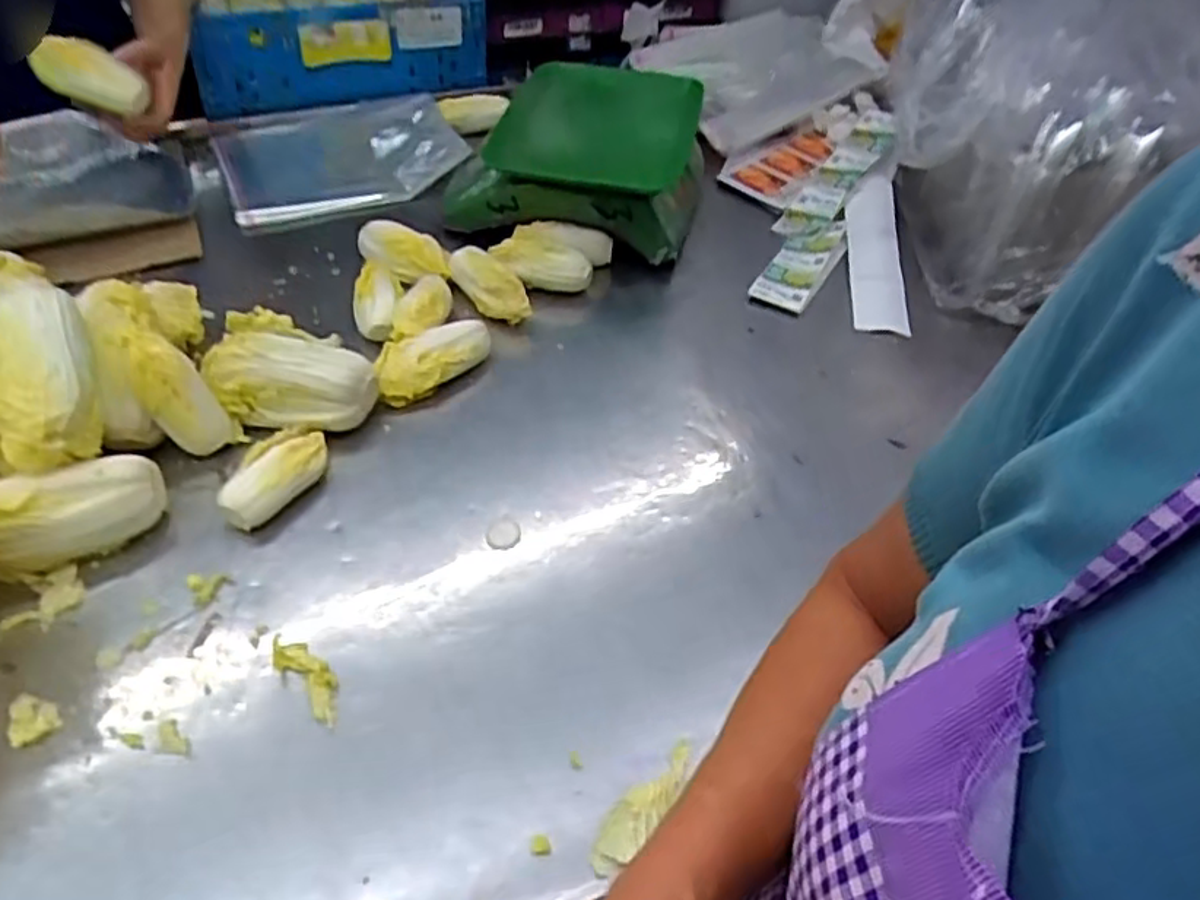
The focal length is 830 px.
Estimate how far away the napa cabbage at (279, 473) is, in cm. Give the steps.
Endpoints: (222, 513), (324, 434)
True size ≈ 11.0 cm
Apparent size = √((324 - 222)² + (513 - 434)²) = 129 px
Depth = focal length × true size / apparent size = 830 × 11.0 / 129 = 70.8 cm
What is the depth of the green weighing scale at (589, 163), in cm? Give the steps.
Endpoints: (444, 190), (701, 188)
True size ≈ 30.5 cm
Apparent size = √((701 - 444)² + (190 - 188)²) = 257 px
Depth = focal length × true size / apparent size = 830 × 30.5 / 257 = 98.5 cm
